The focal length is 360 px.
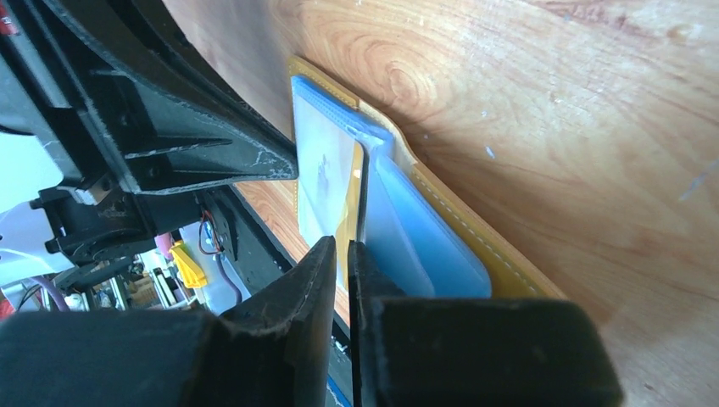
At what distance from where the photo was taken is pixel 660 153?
7.3 cm

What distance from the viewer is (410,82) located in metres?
0.12

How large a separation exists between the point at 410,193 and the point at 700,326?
0.244 ft

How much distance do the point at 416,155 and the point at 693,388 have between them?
0.309 feet

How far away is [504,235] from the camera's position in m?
0.11

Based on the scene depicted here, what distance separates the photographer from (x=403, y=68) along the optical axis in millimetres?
121

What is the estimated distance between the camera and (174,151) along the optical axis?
173mm

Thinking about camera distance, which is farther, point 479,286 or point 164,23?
point 164,23

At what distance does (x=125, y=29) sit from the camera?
145 mm

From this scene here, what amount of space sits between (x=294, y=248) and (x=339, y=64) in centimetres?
15.4

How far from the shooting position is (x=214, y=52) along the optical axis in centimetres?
26.0

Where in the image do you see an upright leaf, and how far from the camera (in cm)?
[387,216], 12.6 cm

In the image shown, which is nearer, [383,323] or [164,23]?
[383,323]

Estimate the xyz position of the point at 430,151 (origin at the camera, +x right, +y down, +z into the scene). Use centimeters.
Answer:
(2.5, -1.7, 12.4)

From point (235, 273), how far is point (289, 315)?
1.350 ft

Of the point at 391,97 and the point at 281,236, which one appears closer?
the point at 391,97

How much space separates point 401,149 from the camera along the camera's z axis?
12.2 centimetres

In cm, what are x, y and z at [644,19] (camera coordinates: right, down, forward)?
(5.5, -3.4, 6.8)
